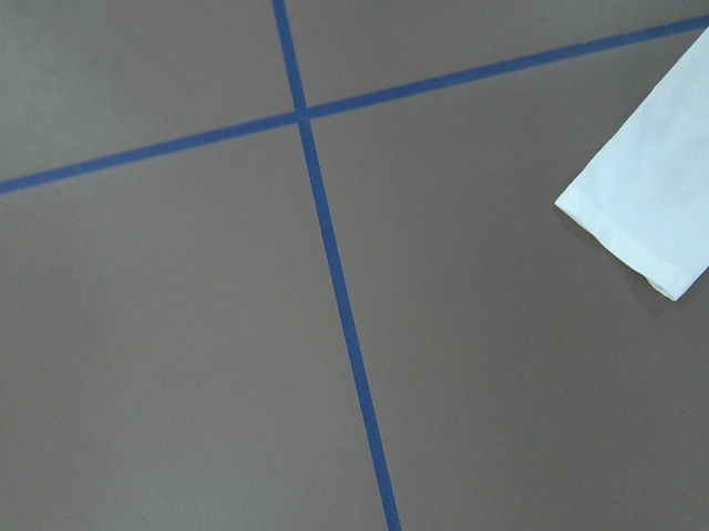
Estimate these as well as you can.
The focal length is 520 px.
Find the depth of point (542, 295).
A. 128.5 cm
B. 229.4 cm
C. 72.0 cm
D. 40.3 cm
D. 40.3 cm
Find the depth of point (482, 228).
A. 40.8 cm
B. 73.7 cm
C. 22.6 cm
A. 40.8 cm
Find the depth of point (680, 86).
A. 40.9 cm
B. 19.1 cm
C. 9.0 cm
A. 40.9 cm
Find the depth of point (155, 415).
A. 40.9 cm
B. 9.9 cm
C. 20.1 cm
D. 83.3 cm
A. 40.9 cm
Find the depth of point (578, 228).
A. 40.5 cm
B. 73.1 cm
A. 40.5 cm
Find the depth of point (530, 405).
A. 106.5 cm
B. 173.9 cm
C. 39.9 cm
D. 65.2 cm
C. 39.9 cm
